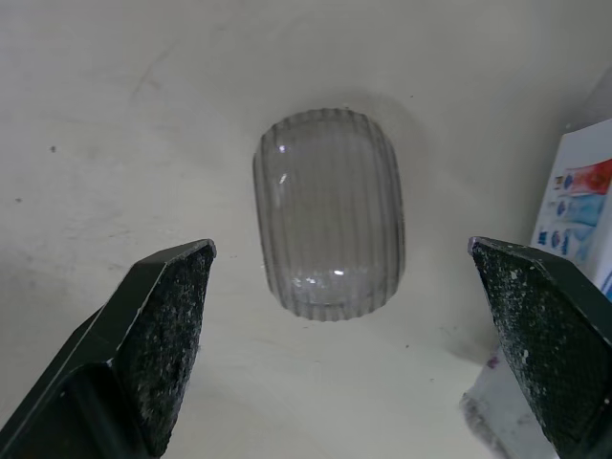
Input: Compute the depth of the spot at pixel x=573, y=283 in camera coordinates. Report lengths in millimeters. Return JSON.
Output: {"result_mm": 69}
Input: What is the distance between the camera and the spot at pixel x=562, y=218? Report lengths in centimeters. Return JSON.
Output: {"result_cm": 11.0}
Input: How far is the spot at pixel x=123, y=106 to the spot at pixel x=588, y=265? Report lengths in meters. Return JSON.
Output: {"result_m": 0.146}
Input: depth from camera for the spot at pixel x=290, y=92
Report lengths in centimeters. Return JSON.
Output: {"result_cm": 12.4}
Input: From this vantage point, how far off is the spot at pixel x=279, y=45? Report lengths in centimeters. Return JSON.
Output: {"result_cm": 12.3}
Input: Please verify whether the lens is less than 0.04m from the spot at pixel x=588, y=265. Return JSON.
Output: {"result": false}
